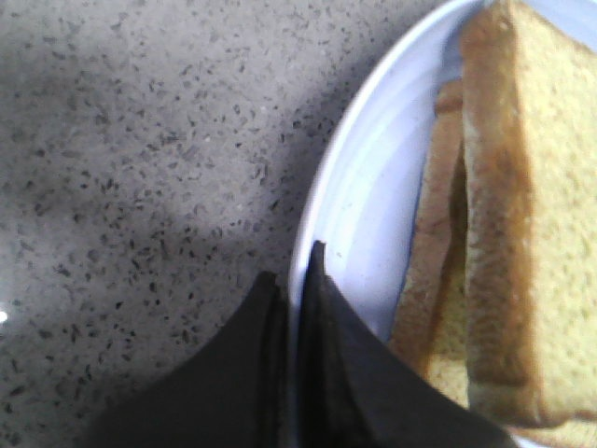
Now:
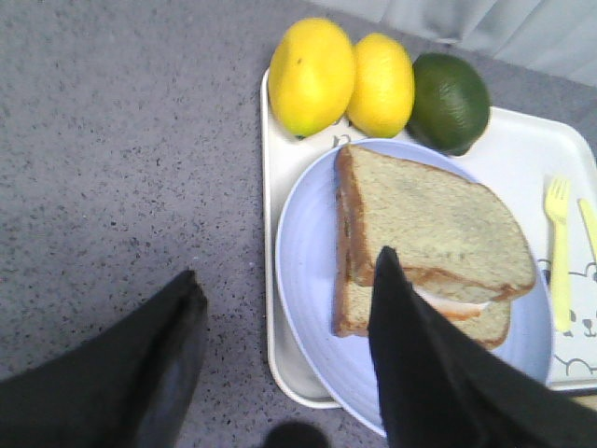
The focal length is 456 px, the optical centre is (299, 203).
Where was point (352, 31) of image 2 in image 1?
out of view
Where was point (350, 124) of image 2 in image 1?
out of view
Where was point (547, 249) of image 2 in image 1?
out of view
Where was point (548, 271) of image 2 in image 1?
out of view
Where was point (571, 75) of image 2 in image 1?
out of view
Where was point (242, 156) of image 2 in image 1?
out of view
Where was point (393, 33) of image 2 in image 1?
out of view
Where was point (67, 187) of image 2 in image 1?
out of view
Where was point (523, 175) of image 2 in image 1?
out of view
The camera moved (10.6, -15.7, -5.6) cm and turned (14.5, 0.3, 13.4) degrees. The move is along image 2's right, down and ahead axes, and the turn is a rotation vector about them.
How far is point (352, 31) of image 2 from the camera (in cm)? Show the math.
Match in image 1: out of view, so can't triangulate
Estimated depth ≈ 43.2 cm
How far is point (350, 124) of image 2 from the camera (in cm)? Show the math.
Match in image 1: out of view, so can't triangulate
Estimated depth ≈ 38.3 cm
